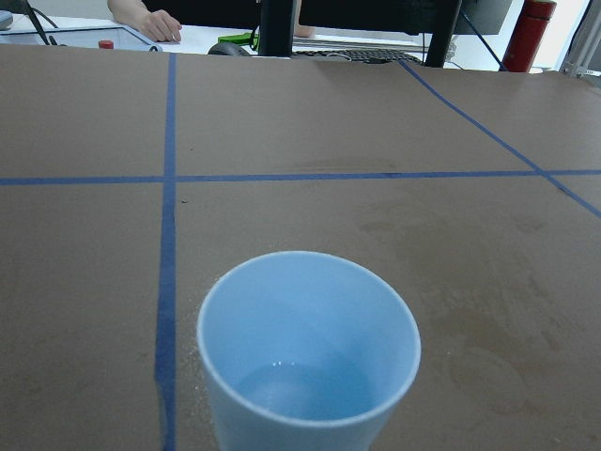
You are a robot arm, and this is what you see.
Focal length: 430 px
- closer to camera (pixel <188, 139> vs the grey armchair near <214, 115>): Not visible.
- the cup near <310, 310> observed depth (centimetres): 19.8
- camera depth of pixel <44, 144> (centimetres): 40.6
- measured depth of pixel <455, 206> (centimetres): 40.1
